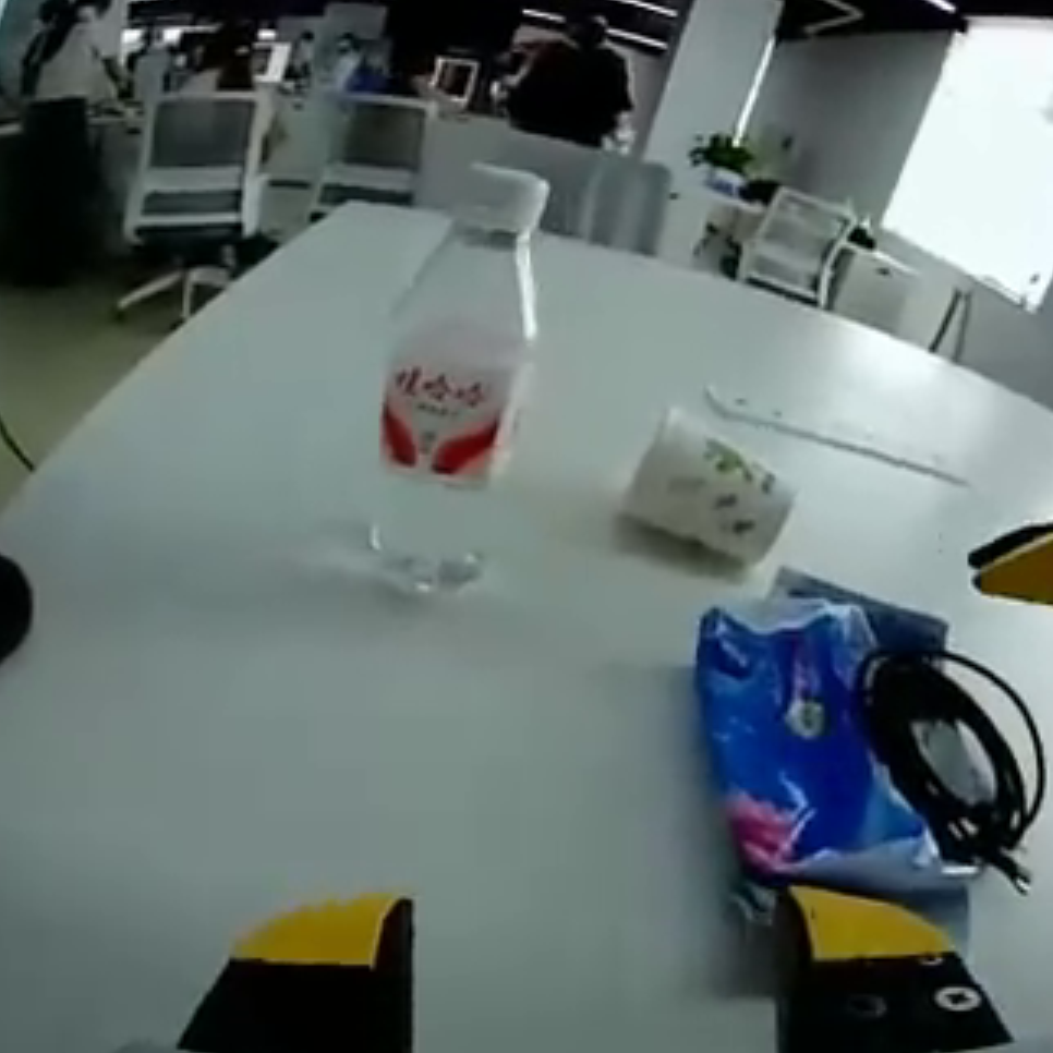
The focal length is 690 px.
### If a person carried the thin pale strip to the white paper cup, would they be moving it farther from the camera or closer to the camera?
Closer.

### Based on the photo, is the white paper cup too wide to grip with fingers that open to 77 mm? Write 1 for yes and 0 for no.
0

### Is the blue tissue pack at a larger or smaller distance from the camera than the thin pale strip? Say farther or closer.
Closer.

